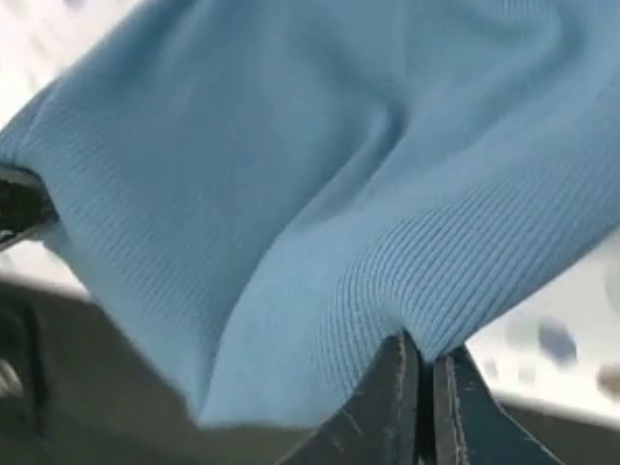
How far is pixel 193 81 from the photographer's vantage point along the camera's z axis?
236 millimetres

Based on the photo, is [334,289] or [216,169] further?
[216,169]

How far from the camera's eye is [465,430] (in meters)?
0.096

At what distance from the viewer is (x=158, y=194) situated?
0.209 meters

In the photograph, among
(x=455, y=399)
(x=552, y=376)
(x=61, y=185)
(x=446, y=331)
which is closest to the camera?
(x=455, y=399)

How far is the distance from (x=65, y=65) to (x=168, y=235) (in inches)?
7.29

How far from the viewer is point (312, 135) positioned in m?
0.239

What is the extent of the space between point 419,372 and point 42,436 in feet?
1.117

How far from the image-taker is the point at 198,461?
1.223ft

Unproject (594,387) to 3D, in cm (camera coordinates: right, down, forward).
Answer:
(9.6, 5.3, 26.6)

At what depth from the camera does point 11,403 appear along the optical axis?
1.396 feet

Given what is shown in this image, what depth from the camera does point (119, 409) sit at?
393mm

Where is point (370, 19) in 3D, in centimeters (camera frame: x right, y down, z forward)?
(2.0, -6.7, 26.1)

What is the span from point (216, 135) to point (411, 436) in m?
0.142

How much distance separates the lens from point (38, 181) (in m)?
0.203

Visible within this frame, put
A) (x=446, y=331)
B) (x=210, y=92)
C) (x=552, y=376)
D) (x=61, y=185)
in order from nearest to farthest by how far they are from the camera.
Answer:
(x=446, y=331) → (x=61, y=185) → (x=210, y=92) → (x=552, y=376)

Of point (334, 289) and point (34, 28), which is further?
point (34, 28)

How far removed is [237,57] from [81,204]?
7.4 centimetres

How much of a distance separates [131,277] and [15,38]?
0.698 ft

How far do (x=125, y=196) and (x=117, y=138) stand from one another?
16 millimetres

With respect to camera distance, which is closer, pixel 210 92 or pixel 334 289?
pixel 334 289

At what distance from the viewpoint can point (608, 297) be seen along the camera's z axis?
0.840 feet

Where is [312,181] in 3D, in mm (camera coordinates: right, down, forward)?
(1, -14, 227)
